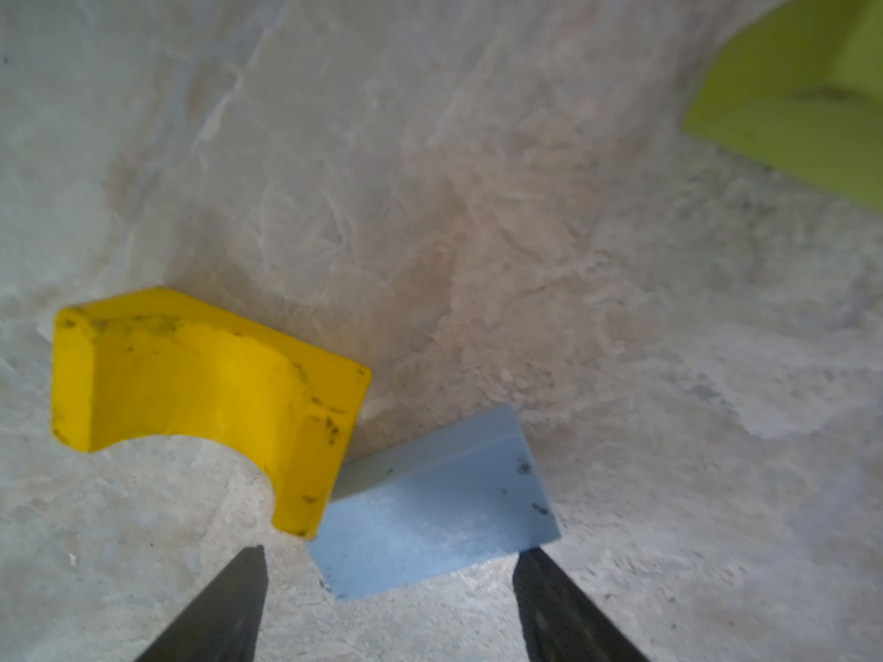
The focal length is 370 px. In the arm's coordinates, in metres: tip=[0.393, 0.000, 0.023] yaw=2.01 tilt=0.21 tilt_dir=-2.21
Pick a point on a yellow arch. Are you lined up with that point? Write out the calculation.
Yellow arch: pixel (200, 389)
Where the gripper would land: (388, 565)
Gap right in the picture: about -0.045 m
Gap up in the picture: about 0.043 m
Picture right, in the arm's axes = (cos(yaw), sin(yaw)) = (cos(2.01), sin(2.01)) = (-0.425, 0.905)
Picture up, in the arm's axes = (-sin(yaw), cos(yaw)) = (-0.905, -0.425)
Move = gap right * picture right + gap up * picture up = -0.045 * (-0.425, 0.905) + 0.043 * (-0.905, -0.425) = (-0.020, -0.059) m
Goal = tip + move = (0.393, 0.000) + (-0.020, -0.059) = (0.373, -0.059) m
Distance to move = sqrt((-0.020)^2 + (-0.059)^2) = 0.062 m
Lined up (within 0.02 m)? 0.062 >= 0.02, so no
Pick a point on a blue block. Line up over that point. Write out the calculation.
Blue block: pixel (435, 516)
Where the gripper would land: (388, 565)
Gap right in the picture: about 0.011 m
Gap up in the picture: about 0.015 m
Picture right, in the arm's axes = (cos(yaw), sin(yaw)) = (cos(2.01), sin(2.01)) = (-0.425, 0.905)
Picture up, in the arm's axes = (-sin(yaw), cos(yaw)) = (-0.905, -0.425)
Move = gap right * picture right + gap up * picture up = 0.011 * (-0.425, 0.905) + 0.015 * (-0.905, -0.425) = (-0.018, 0.004) m
Goal = tip + move = (0.393, 0.000) + (-0.018, 0.004) = (0.375, 0.004) m
Distance to move = sqrt((-0.018)^2 + 0.004^2) = 0.018 m
Lined up before moving (within 0.02 m)? 0.018 < 0.02, so yes
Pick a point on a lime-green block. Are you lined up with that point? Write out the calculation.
Lime-green block: pixel (824, 115)
Where the gripper would land: (388, 565)
Gap right in the picture: about 0.065 m
Gap up in the picture: about 0.091 m
Picture right, in the arm's axes = (cos(yaw), sin(yaw)) = (cos(2.01), sin(2.01)) = (-0.425, 0.905)
Picture up, in the arm's axes = (-sin(yaw), cos(yaw)) = (-0.905, -0.425)
Move = gap right * picture right + gap up * picture up = 0.065 * (-0.425, 0.905) + 0.091 * (-0.905, -0.425) = (-0.110, 0.020) m
Goal = tip + move = (0.393, 0.000) + (-0.110, 0.020) = (0.283, 0.020) m
Distance to move = sqrt((-0.110)^2 + 0.020^2) = 0.112 m
Lined up (within 0.02 m)? 0.112 >= 0.02, so no
